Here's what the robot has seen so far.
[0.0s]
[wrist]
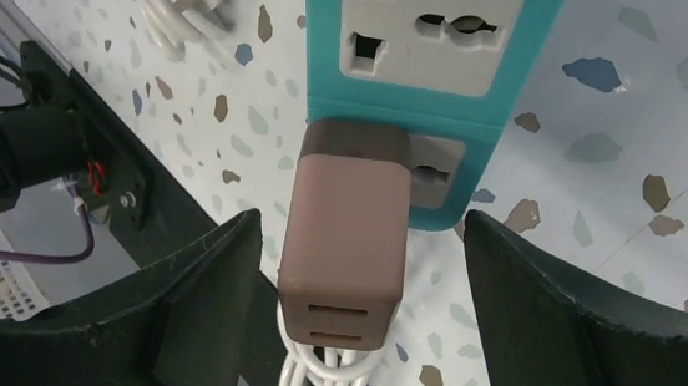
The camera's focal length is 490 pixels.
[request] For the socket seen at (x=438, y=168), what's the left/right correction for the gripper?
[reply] right by 19 millimeters
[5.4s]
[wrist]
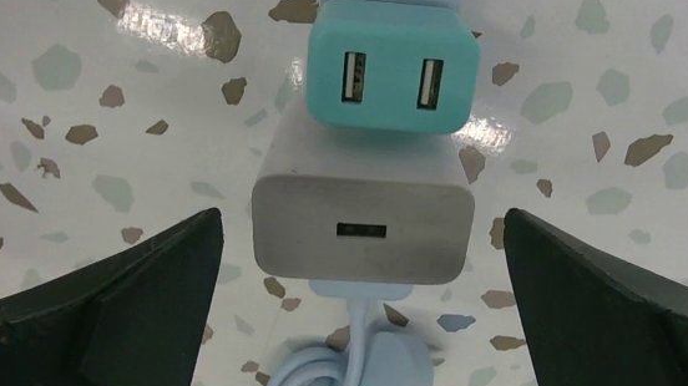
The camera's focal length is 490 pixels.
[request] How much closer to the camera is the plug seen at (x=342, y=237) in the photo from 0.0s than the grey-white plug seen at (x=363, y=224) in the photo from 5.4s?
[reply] 23 millimeters
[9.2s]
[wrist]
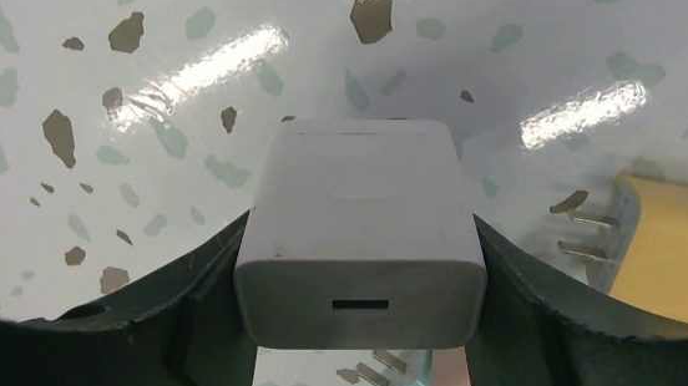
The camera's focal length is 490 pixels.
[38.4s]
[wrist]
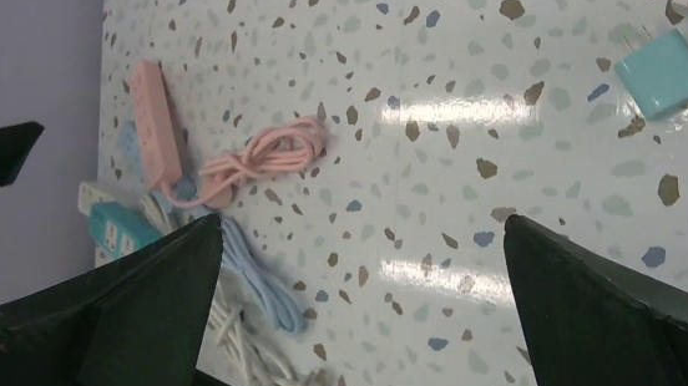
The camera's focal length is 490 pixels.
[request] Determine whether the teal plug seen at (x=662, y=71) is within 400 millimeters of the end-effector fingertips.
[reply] yes
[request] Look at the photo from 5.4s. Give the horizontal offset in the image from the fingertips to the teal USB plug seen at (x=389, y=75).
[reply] right by 7 millimeters
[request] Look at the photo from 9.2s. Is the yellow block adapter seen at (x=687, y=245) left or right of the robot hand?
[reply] right
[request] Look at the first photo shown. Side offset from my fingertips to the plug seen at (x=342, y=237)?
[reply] left by 3 millimeters
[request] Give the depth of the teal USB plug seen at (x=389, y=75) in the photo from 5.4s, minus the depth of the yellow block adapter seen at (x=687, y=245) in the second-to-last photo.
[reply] -31 millimeters
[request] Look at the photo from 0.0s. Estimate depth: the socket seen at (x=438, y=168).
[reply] 123 millimeters
